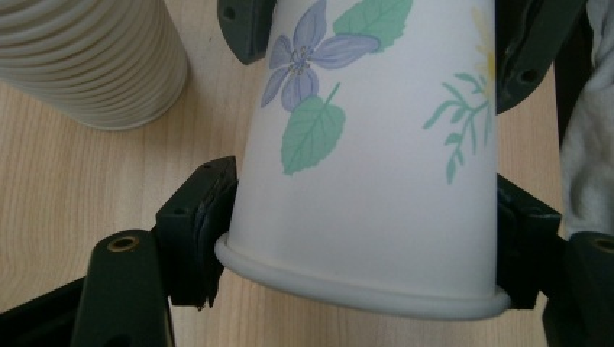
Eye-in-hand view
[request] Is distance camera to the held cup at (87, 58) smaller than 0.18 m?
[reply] yes
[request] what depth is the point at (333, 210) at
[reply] 0.060 m
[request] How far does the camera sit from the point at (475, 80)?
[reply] 0.063 m
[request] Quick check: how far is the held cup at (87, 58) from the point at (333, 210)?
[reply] 0.102 m
